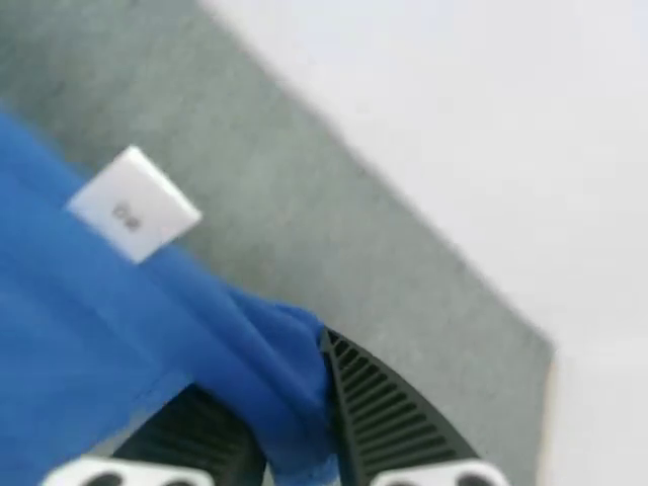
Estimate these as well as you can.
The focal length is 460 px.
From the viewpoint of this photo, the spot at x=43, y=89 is 10.2 inches away.
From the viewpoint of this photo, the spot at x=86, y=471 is 2.8 inches away.
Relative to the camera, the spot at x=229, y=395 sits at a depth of 4.0 inches.
